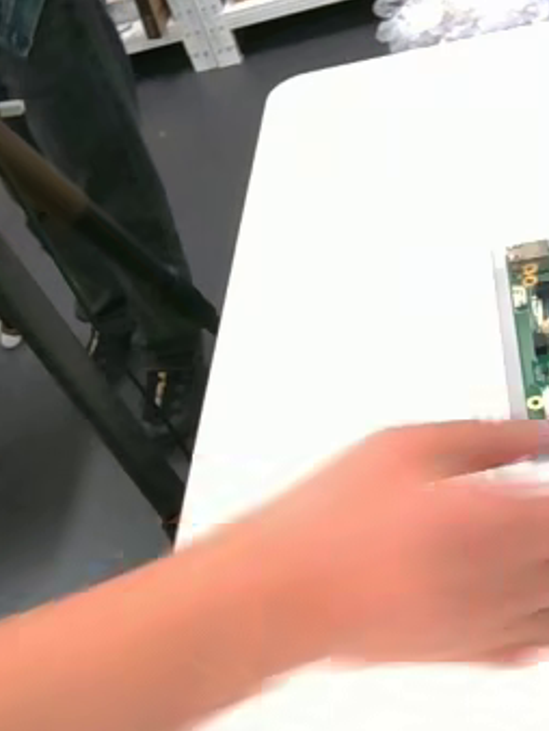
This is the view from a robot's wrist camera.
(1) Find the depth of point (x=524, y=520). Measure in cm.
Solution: It's about 29.1 centimeters away.
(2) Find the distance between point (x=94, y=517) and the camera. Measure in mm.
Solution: Its depth is about 1631 millimeters.
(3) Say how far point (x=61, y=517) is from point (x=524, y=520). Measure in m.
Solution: I'd say 1.472 meters.
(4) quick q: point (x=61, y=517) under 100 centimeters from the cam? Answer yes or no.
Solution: No.
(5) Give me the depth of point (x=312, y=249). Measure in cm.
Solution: The depth is 86.3 centimeters.
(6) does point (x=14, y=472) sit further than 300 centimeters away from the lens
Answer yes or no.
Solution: No.
